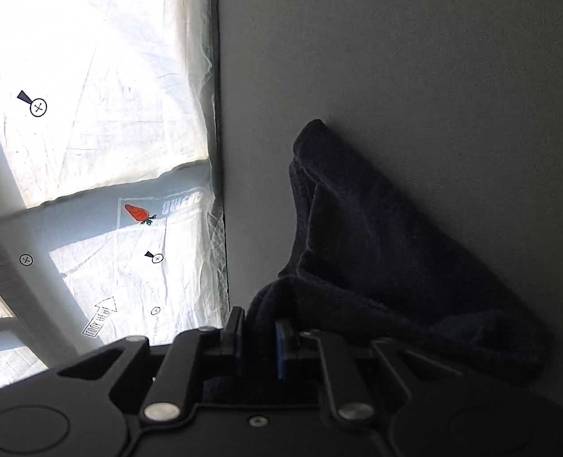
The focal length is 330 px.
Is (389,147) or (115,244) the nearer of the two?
(389,147)

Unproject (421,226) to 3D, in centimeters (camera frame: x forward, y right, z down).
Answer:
(18.4, 8.3, -0.1)

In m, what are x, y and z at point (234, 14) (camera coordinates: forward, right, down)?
(0.364, -0.057, -0.278)

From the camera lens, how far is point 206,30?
0.421 metres

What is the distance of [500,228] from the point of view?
156 millimetres

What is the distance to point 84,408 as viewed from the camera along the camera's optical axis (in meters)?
0.050

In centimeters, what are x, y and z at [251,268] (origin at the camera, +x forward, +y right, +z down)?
(58.6, -5.2, 7.2)

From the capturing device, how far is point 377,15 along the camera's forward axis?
0.184m

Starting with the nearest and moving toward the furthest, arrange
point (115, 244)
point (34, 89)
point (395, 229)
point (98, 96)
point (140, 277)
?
point (395, 229) → point (34, 89) → point (98, 96) → point (115, 244) → point (140, 277)

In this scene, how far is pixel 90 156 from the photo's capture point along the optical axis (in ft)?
1.475

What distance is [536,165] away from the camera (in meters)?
0.126

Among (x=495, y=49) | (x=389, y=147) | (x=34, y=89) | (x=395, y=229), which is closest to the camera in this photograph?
(x=495, y=49)

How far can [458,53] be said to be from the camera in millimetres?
145

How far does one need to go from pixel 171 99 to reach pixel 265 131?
190mm

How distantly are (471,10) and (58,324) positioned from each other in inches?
33.77

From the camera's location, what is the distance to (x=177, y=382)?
0.066 metres

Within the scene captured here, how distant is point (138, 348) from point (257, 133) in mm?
363

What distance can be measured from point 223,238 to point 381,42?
22.14 inches

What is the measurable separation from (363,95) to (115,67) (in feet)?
1.189

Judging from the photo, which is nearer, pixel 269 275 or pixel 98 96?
pixel 98 96

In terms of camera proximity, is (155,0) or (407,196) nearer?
(407,196)

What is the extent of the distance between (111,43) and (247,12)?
0.648ft

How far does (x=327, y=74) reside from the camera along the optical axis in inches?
10.04
